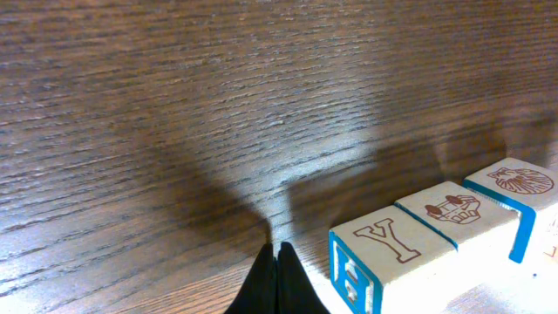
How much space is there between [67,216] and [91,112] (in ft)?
0.091

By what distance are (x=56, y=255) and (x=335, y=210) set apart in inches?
3.38

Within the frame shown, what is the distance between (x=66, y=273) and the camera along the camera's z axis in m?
0.076

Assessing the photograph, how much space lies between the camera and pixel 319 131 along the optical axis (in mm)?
91

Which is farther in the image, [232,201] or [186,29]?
[232,201]

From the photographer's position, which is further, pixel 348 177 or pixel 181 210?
pixel 348 177

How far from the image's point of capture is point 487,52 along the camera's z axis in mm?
108

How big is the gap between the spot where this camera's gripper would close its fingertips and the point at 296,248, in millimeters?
12

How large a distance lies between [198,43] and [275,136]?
0.033 metres

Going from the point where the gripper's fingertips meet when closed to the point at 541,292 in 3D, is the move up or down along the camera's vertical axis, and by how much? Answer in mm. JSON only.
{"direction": "down", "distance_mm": 78}

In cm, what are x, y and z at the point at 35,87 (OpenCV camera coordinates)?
(-5.2, -1.5, 5.9)

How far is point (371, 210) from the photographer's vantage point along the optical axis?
11.4 centimetres

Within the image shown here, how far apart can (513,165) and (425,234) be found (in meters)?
0.070

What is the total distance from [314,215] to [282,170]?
2.4 centimetres

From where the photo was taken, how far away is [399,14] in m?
0.087

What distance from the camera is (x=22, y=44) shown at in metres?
0.056

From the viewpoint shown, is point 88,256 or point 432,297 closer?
point 88,256

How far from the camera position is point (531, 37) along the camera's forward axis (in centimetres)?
11.4

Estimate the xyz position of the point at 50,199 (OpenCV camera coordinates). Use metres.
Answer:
(-0.056, 0.010, 0.068)

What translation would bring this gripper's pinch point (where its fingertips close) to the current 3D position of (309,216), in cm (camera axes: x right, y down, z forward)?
(1.1, -1.2, 0.7)

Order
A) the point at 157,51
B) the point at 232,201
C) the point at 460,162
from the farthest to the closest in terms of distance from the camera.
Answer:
the point at 460,162 → the point at 232,201 → the point at 157,51

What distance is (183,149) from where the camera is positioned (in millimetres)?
76

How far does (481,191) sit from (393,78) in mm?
71

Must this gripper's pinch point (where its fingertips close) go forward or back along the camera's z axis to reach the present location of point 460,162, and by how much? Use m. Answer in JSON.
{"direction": "forward", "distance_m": 0.030}

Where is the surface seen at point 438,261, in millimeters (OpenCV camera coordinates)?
(51, 33, 91)

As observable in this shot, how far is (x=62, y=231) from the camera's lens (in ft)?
0.235

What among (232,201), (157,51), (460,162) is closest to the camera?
(157,51)
